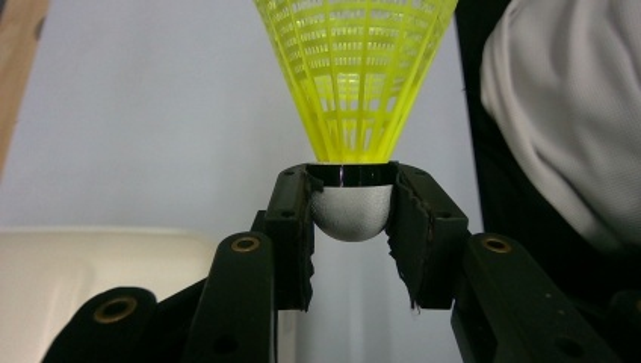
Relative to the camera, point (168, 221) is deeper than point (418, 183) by 9.0 in.
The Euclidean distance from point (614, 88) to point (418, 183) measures 11.5 in.
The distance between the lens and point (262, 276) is 2.5 in.
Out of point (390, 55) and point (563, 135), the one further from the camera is point (563, 135).
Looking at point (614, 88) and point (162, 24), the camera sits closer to point (614, 88).
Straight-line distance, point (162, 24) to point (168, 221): 9.6 in.
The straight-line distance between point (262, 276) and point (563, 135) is 13.6 in.
